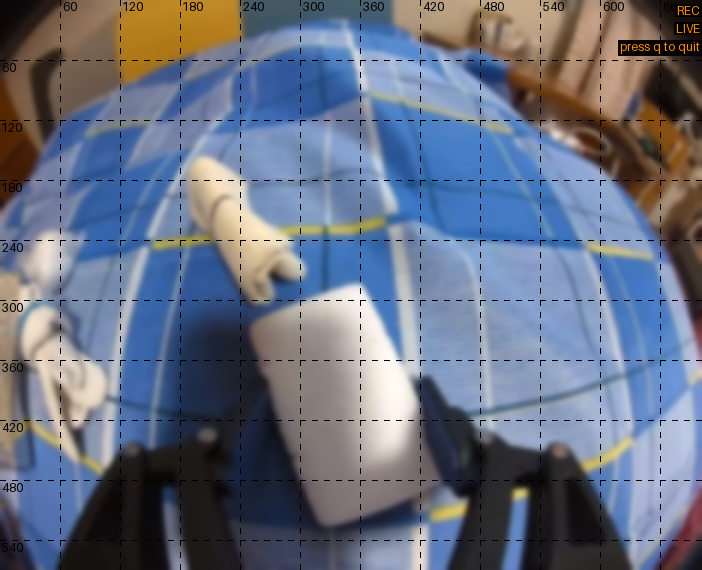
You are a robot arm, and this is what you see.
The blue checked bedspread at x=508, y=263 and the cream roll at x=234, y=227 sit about 16.1 cm from each other.
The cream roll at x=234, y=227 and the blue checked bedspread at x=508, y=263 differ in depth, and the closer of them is the cream roll.
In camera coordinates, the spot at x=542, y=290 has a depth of 14.8 cm.
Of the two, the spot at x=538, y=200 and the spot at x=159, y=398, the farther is the spot at x=538, y=200.
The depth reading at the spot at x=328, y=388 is 10.2 cm.
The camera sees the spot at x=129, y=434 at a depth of 9.9 cm.
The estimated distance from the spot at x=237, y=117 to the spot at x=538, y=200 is 32.5 cm.
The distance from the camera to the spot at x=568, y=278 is 15.4 cm.
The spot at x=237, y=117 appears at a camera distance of 26.0 cm.
